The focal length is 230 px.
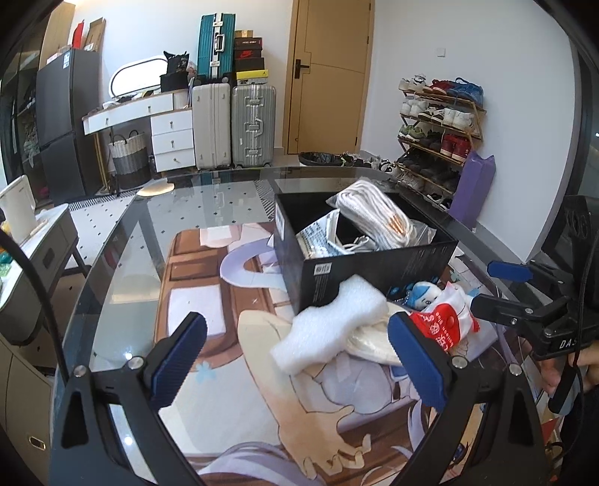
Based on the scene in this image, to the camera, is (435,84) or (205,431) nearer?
(205,431)

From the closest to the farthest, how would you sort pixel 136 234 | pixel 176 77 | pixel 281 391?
pixel 281 391 → pixel 136 234 → pixel 176 77

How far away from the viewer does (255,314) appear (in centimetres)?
20.8

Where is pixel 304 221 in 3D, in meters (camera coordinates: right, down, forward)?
(0.007, -0.033, 0.279)

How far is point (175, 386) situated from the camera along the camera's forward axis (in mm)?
67

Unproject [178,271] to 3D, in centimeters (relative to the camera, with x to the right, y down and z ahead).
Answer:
(-13.9, 2.7, 24.2)

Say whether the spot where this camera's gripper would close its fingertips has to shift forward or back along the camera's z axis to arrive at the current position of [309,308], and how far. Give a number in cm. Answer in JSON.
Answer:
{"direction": "forward", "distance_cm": 4.4}

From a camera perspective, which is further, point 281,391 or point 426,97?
point 426,97

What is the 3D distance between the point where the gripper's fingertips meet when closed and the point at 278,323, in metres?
0.081

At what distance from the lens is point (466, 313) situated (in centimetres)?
17.1

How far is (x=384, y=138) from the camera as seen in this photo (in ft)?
6.912

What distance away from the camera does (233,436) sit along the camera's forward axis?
11.5 centimetres

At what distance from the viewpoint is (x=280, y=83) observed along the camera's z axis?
1825mm

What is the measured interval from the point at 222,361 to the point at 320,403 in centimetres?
8.4

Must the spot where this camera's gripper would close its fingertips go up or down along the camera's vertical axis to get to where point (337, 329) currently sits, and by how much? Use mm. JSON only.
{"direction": "down", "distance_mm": 23}

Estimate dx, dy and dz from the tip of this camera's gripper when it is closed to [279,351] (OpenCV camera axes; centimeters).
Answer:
(-1.4, 4.0, 2.6)

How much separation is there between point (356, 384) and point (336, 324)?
0.189 feet

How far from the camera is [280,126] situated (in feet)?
6.943

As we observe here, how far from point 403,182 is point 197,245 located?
55.0cm

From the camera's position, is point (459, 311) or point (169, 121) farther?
point (169, 121)

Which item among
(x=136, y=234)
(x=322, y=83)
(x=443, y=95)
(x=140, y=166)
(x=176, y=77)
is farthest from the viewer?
(x=322, y=83)

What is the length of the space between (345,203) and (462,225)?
14.30 inches

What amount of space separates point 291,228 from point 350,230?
11.1cm

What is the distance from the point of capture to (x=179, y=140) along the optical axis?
1.486 m

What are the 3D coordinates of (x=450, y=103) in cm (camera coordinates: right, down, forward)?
(102.5, -98.2, 106.5)

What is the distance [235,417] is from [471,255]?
16.21 inches

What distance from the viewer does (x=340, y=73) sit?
188.3 cm
